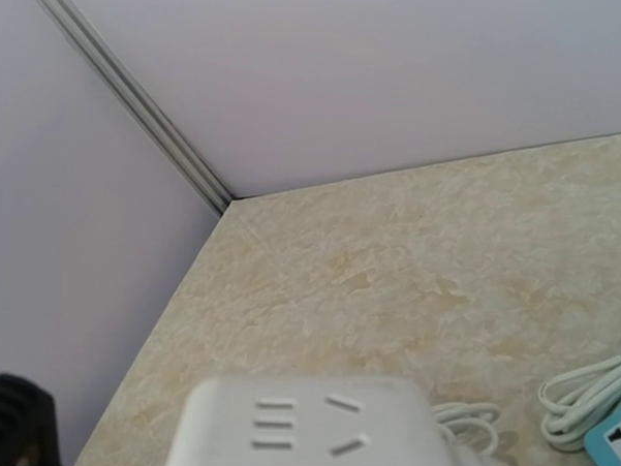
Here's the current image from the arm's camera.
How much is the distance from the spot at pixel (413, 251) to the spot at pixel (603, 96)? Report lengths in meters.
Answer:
0.269
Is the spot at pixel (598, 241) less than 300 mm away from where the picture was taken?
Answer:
Nope.
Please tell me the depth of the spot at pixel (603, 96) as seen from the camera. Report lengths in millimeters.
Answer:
513
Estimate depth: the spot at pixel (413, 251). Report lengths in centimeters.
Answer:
58.5
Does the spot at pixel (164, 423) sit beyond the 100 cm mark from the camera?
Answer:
Nope.
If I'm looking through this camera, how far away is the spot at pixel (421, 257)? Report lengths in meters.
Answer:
0.571
